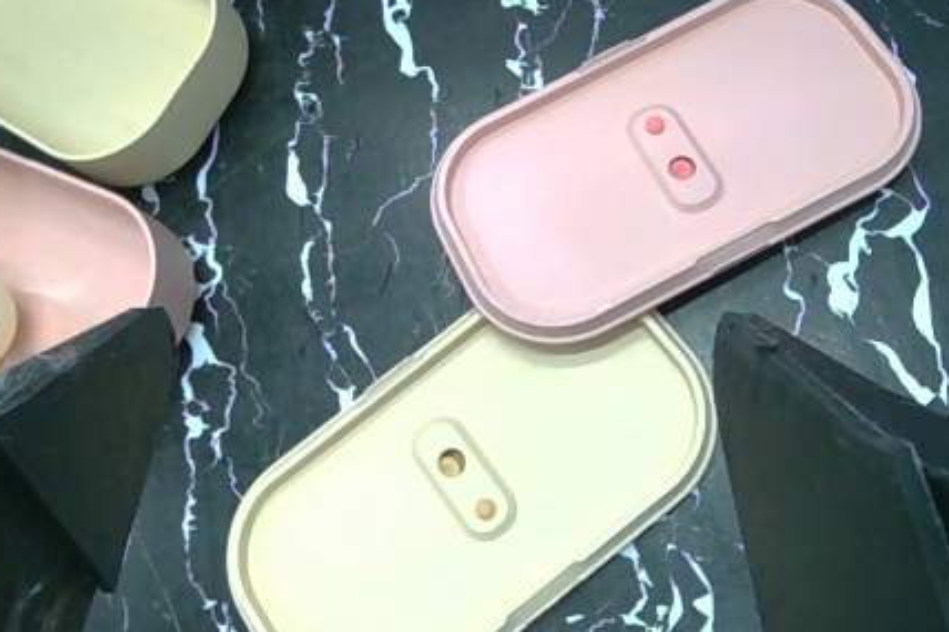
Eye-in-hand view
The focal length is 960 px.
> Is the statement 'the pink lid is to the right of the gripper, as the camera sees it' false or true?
True.
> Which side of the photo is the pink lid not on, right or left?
Left.
